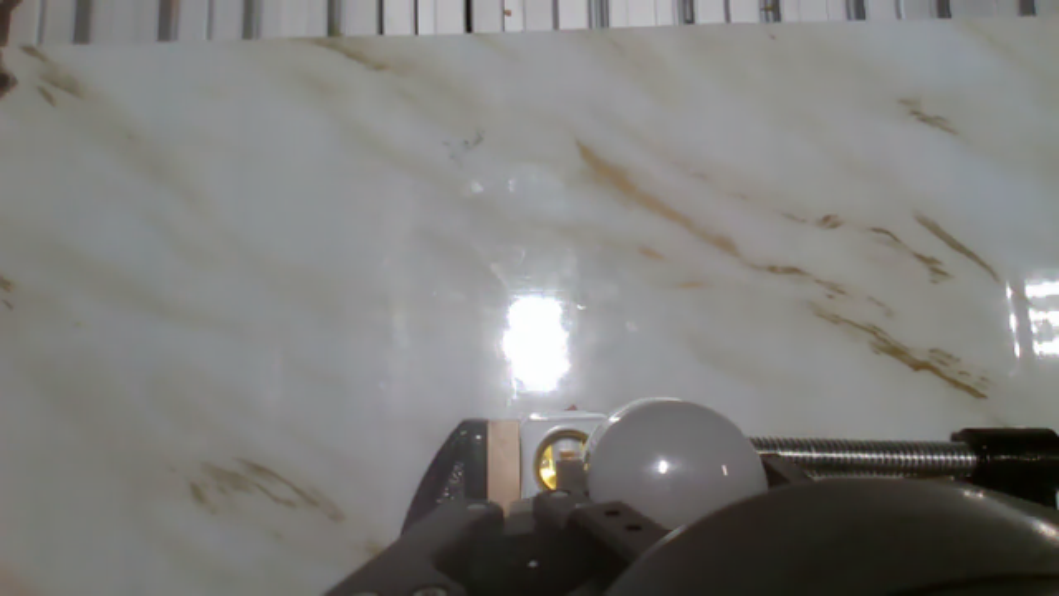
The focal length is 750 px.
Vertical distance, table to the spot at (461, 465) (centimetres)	1.9
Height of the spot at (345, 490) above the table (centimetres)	0.0
